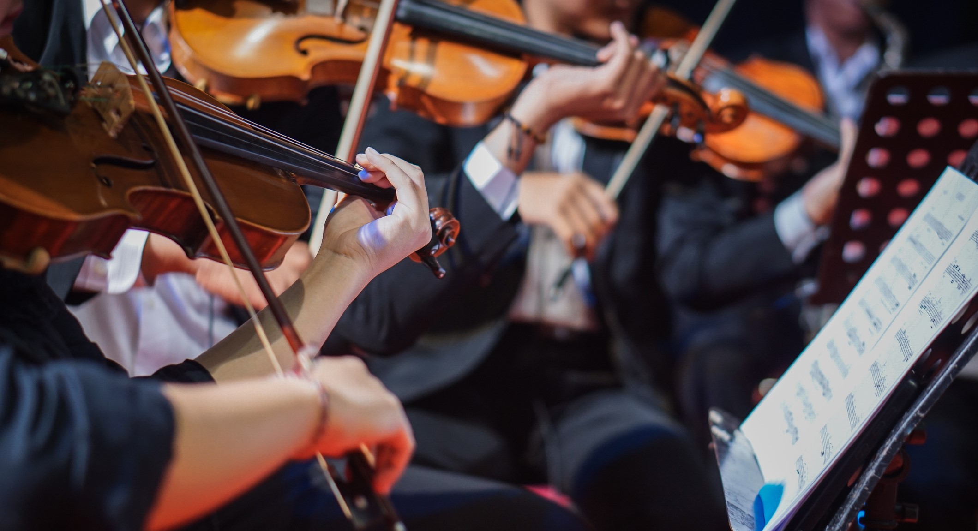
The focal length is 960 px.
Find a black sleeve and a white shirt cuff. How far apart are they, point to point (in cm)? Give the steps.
Black sleeve: at (409, 279), depth: about 92.3 cm
White shirt cuff: at (493, 181), depth: about 94.1 cm
Gap in the image plane: about 12.6 cm
Depth gap = 94.1 - 92.3 = 1.8 cm
Distance = sqrt(gap in the image plane^2 + depth gap^2) = sqrt(12.6^2 + 1.8^2) = 12.7 cm
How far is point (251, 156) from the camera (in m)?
0.711
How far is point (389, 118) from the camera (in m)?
1.061
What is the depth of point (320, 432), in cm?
58.8
